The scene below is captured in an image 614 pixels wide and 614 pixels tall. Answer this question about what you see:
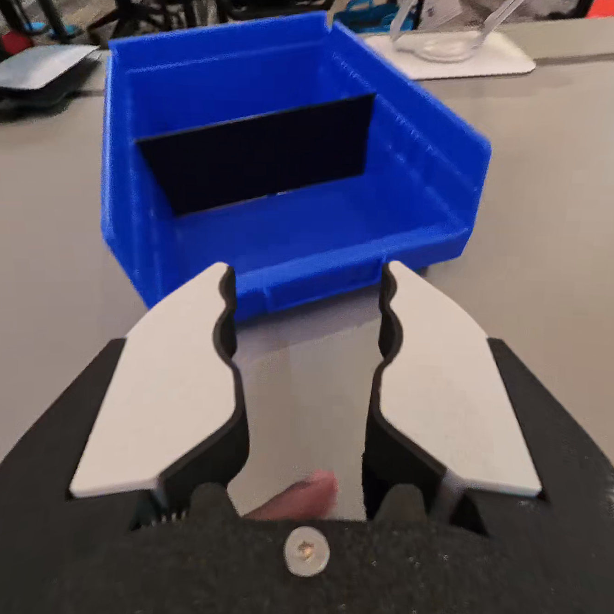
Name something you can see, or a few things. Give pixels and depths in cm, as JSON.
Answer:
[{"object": "glossy blue plastic bin", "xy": [296, 157], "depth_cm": 32.5}, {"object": "flat black divider", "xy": [258, 157], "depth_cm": 31.3}]

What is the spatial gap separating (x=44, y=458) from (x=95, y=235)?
31.0cm

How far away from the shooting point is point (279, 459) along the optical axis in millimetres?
208

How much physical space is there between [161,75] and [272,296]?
0.288 m

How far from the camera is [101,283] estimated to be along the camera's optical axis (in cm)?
29.2

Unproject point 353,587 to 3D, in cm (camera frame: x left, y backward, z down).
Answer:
(-0.6, -4.7, 3.4)

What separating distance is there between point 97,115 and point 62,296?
1.005 feet

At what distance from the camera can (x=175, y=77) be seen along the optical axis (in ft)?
1.202

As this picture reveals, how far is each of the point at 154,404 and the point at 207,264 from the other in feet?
0.772

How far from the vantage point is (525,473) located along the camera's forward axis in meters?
0.063

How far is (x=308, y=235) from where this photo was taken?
0.313m

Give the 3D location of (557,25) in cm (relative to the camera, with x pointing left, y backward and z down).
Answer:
(-42.0, -60.2, -47.5)

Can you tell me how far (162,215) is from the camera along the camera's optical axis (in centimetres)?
29.1

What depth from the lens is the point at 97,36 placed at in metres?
2.590

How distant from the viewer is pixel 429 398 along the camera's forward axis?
7.6 cm
